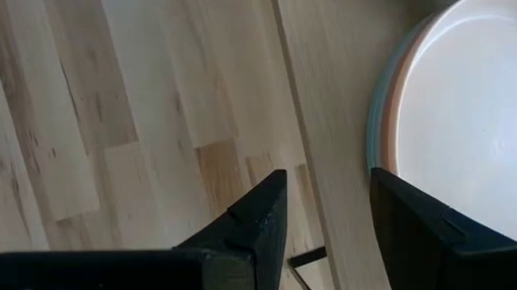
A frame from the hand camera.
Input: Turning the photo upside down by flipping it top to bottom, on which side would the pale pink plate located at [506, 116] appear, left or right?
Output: right
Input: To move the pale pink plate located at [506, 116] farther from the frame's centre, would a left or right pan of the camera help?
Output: left
